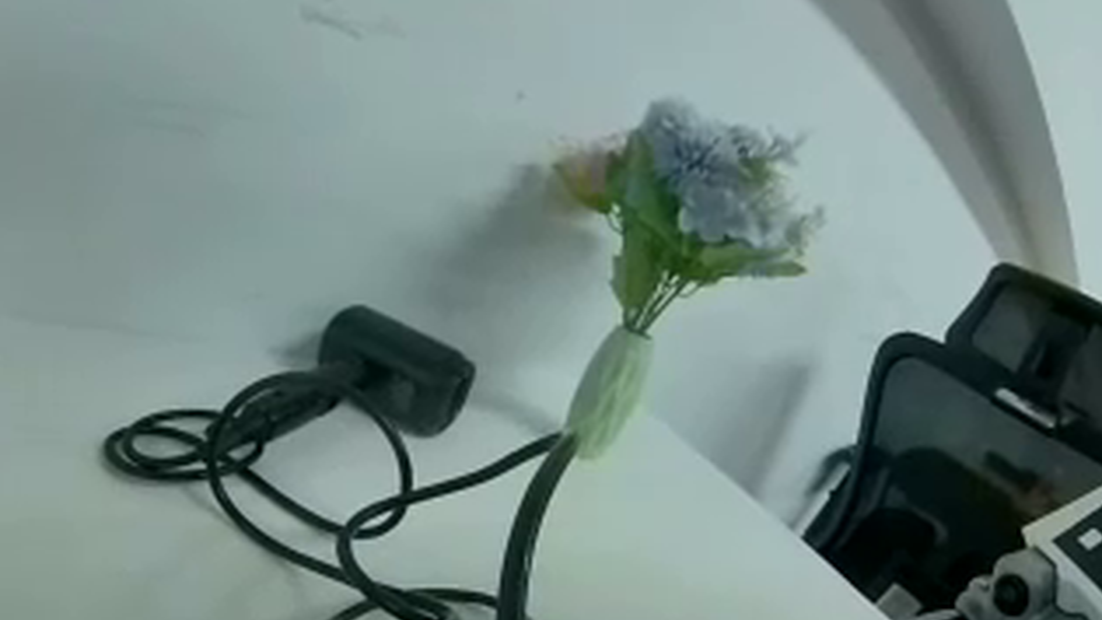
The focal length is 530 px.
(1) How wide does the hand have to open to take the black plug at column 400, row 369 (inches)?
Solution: 2.7
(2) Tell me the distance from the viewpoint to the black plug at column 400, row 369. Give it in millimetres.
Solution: 408
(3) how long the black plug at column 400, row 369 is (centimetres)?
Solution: 12.6
